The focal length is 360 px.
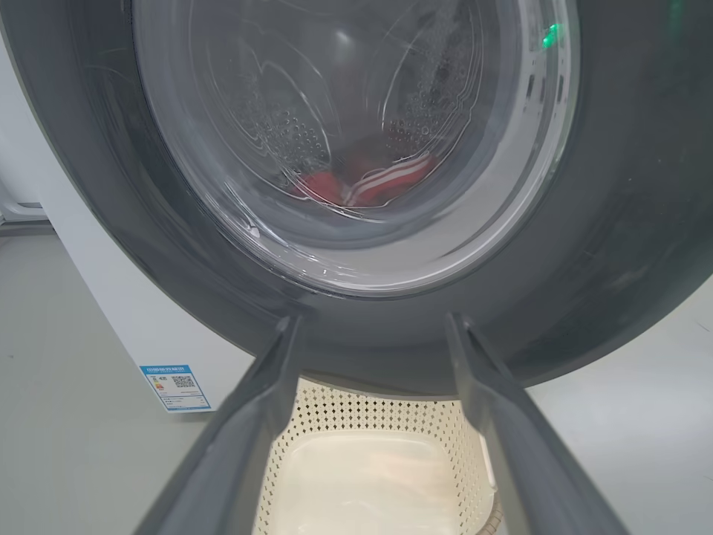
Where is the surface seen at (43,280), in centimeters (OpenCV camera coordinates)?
(-70.1, 2.9, 81.6)

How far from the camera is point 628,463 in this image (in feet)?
1.54

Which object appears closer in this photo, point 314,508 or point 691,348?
point 314,508

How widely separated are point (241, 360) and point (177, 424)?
18.6 cm

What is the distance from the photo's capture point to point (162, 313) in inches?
15.88

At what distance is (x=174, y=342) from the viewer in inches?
16.94

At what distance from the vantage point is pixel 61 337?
2.222 feet

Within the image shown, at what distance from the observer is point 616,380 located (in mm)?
585

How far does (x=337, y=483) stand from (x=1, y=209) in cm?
108.9

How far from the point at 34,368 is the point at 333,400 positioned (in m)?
0.55

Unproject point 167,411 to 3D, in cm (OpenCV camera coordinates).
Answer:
(-27.1, 20.8, 51.6)

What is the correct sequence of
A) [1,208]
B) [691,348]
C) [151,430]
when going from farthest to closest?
[1,208], [691,348], [151,430]

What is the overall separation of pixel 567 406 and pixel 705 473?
0.19 metres

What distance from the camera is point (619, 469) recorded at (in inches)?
18.23

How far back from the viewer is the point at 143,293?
0.39 meters

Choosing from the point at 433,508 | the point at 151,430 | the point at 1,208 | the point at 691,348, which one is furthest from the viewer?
the point at 1,208

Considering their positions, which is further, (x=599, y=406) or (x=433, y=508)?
(x=599, y=406)

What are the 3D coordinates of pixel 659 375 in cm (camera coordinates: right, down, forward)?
(53.0, 18.8, 58.9)

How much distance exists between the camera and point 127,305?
0.40 metres

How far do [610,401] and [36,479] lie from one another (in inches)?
33.31

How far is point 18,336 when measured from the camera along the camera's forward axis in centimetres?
68.2

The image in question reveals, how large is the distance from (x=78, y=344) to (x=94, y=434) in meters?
0.22

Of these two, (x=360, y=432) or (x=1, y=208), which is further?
(x=1, y=208)
